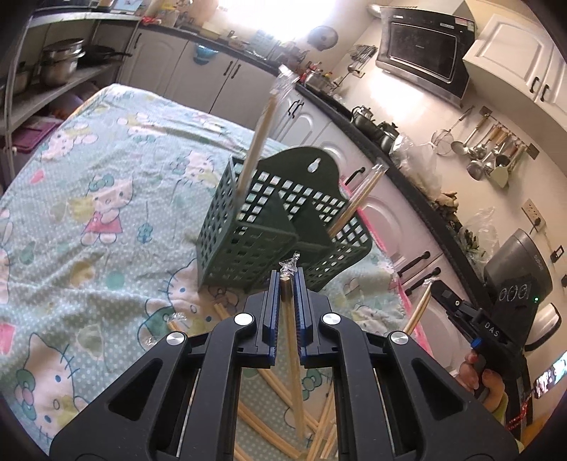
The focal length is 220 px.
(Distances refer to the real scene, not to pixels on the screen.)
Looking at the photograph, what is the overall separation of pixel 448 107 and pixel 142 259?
1530 mm

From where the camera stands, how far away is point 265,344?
7.0cm

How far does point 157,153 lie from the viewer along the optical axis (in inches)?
12.12

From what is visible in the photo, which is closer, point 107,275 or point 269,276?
point 107,275

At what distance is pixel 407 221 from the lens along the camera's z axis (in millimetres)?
585

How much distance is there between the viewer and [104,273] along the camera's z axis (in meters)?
0.155

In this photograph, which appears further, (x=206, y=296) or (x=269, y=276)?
(x=269, y=276)

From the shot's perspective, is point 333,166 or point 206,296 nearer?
point 206,296

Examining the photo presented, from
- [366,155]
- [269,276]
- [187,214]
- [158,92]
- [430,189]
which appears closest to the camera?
[269,276]

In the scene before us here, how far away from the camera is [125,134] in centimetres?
29.0

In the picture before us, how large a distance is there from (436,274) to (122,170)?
0.710 metres

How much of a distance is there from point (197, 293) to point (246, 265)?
2.49 inches

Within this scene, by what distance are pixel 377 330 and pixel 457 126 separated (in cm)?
122.8

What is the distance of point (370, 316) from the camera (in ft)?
1.114

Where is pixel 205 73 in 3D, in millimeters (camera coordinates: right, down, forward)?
(-553, -1091, 1214)

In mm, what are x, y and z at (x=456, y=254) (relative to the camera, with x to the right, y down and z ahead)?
(438, 69, 420)

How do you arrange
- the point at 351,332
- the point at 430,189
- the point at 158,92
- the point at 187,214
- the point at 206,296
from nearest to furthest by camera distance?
1. the point at 351,332
2. the point at 206,296
3. the point at 187,214
4. the point at 430,189
5. the point at 158,92

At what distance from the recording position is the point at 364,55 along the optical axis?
148.5 cm

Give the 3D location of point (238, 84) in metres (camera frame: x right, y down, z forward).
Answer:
(-0.333, -1.054, 1.360)

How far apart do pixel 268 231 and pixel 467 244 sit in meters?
0.810

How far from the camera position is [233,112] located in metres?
1.535

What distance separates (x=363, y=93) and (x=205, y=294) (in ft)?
6.238

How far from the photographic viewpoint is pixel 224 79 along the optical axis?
129.9 centimetres
